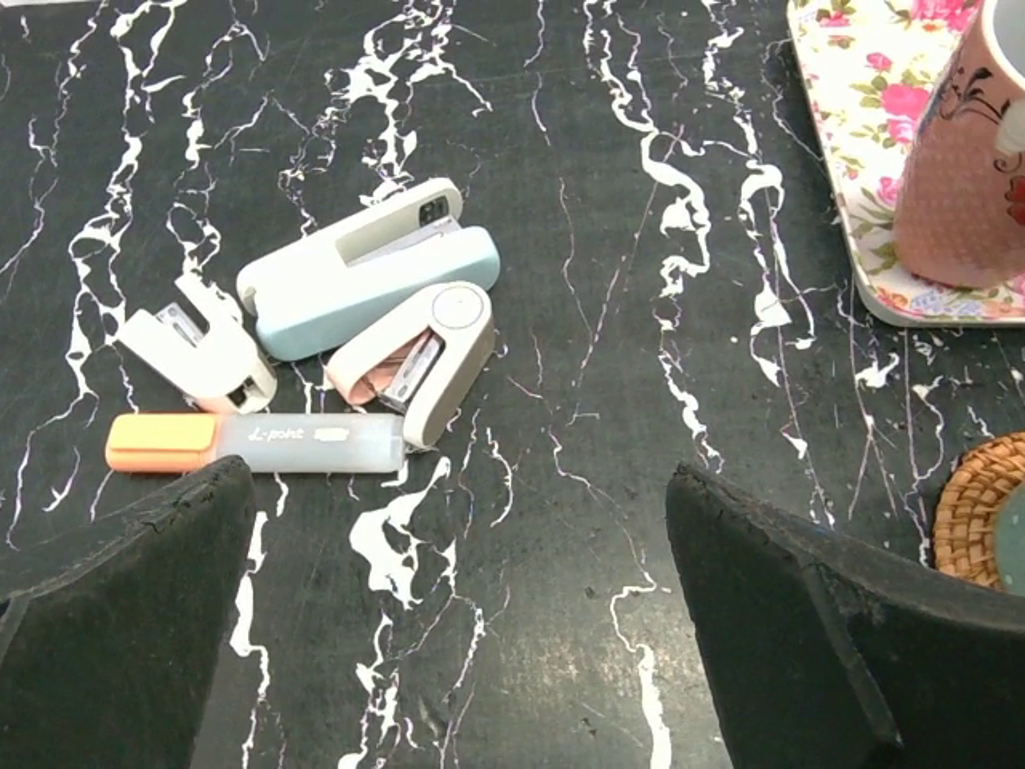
[request] How wide do my fingers need to spread to hold the highlighter?
[reply] 22 mm.
[request] What is the real-world size of the highlighter at its longest?
[reply] 115 mm.
[request] how far apart the floral tray at pixel (875,44) and the highlighter at pixel (159,441)
[reply] 403 mm.
